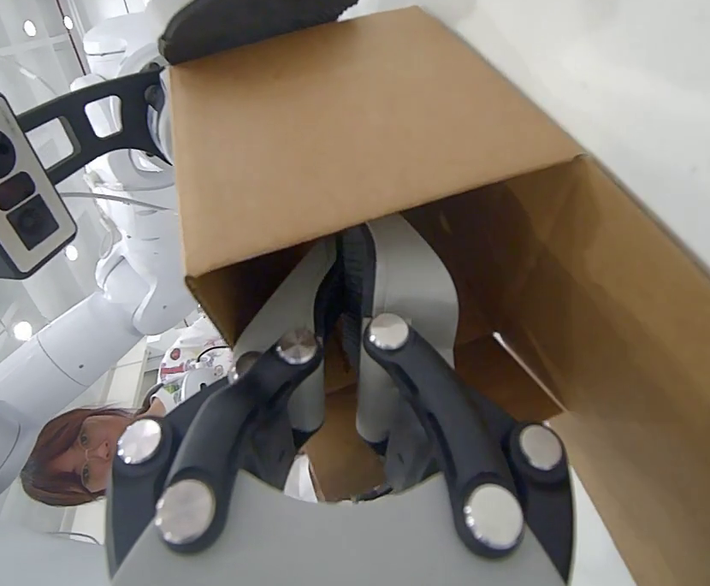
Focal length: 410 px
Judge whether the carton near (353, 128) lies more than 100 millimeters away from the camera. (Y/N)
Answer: N
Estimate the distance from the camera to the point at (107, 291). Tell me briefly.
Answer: 476 millimeters or so.
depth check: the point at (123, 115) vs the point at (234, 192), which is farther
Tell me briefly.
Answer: The farther one is the point at (123, 115).
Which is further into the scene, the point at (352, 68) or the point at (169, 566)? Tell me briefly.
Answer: The point at (352, 68), I'd say.
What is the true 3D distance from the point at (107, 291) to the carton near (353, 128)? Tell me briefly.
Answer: My estimate is 490 millimeters.
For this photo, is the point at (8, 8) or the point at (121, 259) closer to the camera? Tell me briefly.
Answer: Closer: the point at (121, 259)
